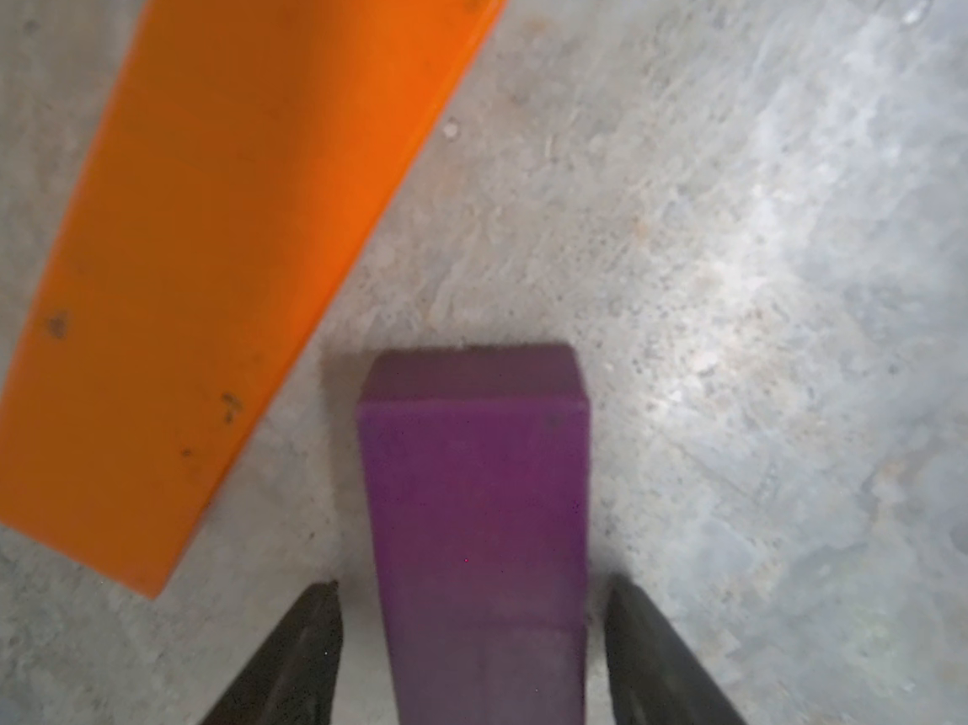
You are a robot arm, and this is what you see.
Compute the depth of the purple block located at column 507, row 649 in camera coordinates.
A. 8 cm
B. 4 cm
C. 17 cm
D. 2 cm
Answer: A
